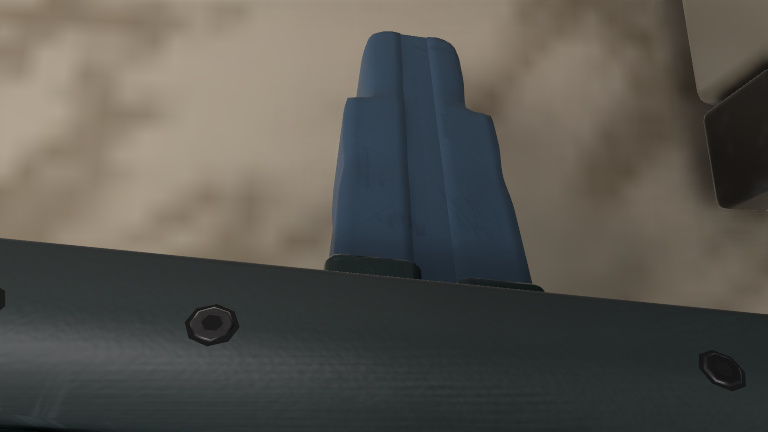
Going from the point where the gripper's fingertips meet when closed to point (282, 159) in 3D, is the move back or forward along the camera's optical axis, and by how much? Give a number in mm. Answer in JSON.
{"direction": "forward", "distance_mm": 30}

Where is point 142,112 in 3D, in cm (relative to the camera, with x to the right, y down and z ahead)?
(-6.6, -2.8, 17.8)

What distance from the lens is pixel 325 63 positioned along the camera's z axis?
0.190 meters

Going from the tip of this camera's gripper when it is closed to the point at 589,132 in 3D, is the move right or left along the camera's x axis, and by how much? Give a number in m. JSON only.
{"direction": "right", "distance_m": 0.056}

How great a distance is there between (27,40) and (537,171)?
0.147m

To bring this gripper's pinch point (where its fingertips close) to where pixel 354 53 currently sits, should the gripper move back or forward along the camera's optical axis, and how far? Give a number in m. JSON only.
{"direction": "forward", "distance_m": 0.043}

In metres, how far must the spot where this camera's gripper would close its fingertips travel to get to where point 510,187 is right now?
0.054

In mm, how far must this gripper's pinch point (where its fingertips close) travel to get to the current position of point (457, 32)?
57

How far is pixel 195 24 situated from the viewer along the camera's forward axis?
18.8cm

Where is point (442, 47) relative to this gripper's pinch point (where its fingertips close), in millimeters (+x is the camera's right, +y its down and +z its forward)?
(8, -3, -11)

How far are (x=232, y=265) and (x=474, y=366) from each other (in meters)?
0.026

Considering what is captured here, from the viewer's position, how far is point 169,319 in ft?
0.197

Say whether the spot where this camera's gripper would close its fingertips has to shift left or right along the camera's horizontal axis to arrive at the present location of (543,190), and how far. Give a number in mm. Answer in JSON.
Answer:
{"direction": "right", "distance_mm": 41}

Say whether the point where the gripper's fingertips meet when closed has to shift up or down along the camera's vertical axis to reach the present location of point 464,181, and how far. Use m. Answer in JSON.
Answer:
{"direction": "down", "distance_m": 0.027}

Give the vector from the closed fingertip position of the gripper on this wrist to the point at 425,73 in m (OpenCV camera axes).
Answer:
(0.003, 0.004, -0.019)

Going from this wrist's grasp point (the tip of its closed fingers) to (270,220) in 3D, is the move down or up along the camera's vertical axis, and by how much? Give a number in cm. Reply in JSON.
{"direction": "down", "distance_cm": 3.4}

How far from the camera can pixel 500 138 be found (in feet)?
0.624

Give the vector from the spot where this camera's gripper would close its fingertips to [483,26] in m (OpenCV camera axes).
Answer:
(0.026, -0.026, 0.051)

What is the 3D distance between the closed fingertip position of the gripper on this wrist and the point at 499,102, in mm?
53

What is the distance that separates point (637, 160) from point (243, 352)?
0.537 feet
